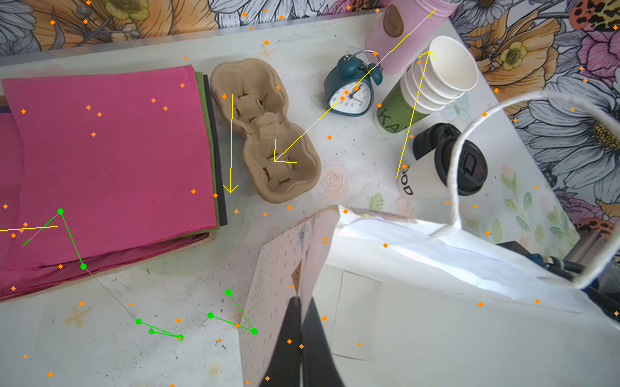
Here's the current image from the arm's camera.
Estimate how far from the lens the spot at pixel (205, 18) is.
40.2 cm.
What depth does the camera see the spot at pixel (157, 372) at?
26.3 cm.
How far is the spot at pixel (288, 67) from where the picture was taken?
43.0 cm.
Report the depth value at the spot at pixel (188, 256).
30.2 cm.
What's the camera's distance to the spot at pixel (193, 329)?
28.4 cm.
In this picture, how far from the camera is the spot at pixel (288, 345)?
6.7 cm.
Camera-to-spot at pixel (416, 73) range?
33.0 cm.
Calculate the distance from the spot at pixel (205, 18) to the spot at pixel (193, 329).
48.1 cm.
